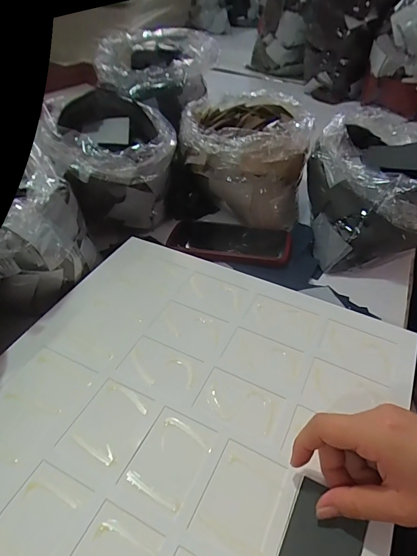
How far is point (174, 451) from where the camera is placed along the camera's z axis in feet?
0.974

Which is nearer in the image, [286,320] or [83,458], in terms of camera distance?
[83,458]

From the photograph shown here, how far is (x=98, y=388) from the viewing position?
0.337 metres

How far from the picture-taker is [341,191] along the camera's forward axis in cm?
52.2

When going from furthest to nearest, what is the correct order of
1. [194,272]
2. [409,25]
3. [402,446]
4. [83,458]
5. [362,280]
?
1. [409,25]
2. [362,280]
3. [194,272]
4. [83,458]
5. [402,446]

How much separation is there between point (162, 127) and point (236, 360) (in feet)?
1.164

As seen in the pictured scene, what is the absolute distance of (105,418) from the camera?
0.317 m

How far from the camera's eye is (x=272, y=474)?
0.940 ft

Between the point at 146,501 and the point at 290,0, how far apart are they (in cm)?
133.3

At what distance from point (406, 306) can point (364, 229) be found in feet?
0.362

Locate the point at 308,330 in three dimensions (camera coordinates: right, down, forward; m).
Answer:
(0.102, 0.054, 0.388)

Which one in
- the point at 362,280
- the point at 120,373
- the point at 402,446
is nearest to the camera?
the point at 402,446

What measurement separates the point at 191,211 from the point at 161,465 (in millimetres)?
405

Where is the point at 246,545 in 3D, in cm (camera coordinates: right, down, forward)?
(2.6, 18.0, 25.6)

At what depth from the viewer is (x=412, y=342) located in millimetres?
379

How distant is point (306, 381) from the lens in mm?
344

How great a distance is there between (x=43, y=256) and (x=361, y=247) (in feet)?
1.276

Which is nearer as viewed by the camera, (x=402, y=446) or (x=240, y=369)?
(x=402, y=446)

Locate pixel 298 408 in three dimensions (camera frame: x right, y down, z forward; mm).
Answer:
(77, 112, 325)

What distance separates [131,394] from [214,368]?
0.078 meters

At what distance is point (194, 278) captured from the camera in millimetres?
444

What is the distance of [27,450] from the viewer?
0.296 meters

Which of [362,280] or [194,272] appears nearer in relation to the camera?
[194,272]
